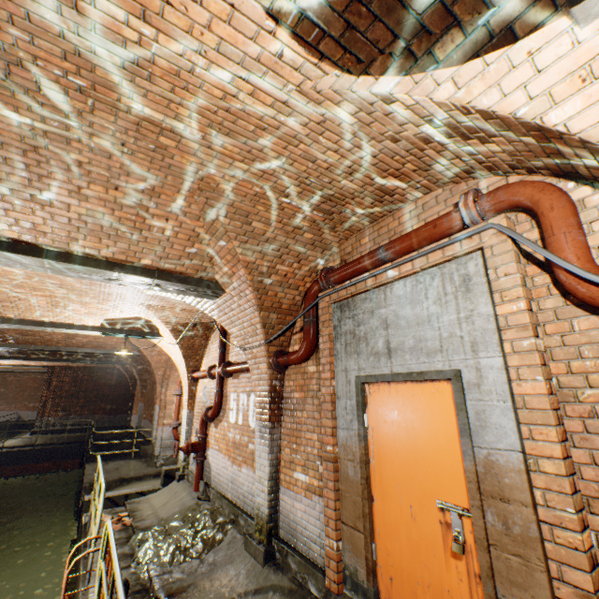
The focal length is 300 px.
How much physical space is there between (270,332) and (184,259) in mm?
1714

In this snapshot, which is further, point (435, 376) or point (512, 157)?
point (435, 376)

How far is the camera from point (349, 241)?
164 inches

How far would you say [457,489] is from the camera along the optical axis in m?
2.43

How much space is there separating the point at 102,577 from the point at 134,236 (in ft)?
12.7

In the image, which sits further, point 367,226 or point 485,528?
point 367,226

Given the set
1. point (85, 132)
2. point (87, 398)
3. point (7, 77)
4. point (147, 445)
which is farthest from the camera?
point (87, 398)

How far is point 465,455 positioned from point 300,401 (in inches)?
99.2

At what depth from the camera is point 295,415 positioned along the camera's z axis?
4.57 metres

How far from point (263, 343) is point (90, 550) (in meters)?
3.38

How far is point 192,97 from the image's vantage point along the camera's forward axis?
216 cm

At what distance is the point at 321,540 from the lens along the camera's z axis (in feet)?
12.1

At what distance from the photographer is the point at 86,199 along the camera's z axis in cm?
314

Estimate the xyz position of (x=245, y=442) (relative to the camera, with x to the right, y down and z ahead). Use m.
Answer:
(-1.04, 2.76, 5.80)

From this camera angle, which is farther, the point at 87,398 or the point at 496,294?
the point at 87,398

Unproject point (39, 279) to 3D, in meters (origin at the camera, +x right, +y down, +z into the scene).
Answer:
(-4.86, -0.38, 5.61)

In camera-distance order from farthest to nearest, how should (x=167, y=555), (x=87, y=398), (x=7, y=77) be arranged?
(x=87, y=398) > (x=167, y=555) > (x=7, y=77)

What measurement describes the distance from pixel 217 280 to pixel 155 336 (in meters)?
5.08

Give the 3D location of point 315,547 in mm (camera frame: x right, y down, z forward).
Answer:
(205, 3113, 3752)

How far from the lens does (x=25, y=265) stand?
382 cm

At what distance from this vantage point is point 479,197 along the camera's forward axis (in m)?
2.54

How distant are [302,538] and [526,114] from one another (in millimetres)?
4949

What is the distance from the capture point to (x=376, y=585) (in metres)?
2.90
